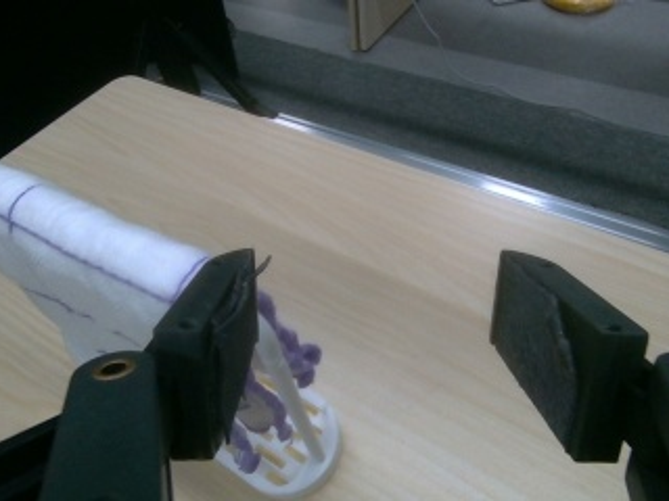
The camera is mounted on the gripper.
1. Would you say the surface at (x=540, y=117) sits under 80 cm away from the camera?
nope
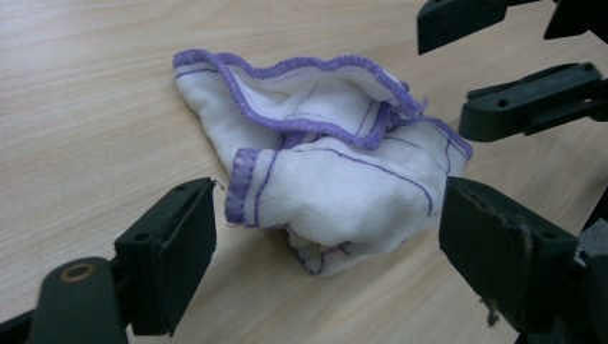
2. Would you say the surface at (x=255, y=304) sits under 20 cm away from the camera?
yep
